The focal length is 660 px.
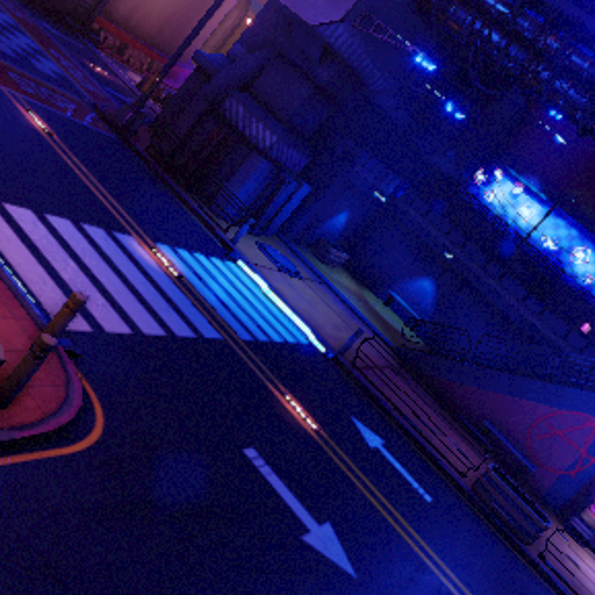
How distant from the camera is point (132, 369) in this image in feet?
39.3

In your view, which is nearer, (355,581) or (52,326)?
(52,326)

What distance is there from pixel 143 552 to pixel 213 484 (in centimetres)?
225

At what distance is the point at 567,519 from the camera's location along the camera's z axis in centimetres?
2223

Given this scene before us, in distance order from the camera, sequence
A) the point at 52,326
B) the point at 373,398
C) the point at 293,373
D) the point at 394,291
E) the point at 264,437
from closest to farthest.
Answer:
1. the point at 52,326
2. the point at 264,437
3. the point at 293,373
4. the point at 373,398
5. the point at 394,291

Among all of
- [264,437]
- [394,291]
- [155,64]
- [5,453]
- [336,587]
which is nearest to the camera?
[5,453]

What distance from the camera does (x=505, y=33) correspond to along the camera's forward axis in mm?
20477

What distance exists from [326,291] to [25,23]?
1780cm

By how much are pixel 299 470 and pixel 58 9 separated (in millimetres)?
32758

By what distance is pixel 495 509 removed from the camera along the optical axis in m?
18.0

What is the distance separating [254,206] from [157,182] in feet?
12.3

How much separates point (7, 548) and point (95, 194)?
12153 mm

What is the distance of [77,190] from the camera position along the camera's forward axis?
57.0ft

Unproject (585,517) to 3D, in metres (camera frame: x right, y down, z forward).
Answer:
(9.96, 7.52, 21.84)

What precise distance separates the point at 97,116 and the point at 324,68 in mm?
8588

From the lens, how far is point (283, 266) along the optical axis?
24606mm

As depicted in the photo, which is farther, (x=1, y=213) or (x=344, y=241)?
(x=344, y=241)

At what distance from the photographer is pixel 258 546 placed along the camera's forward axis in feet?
33.4

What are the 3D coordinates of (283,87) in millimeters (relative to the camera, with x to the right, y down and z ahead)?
(-400, -7870, 24460)

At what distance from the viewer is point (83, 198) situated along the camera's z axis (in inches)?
677

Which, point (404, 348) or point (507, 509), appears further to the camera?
point (404, 348)

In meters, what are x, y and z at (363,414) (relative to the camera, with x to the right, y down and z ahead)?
(1.92, 3.19, 18.18)

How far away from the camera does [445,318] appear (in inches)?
1245
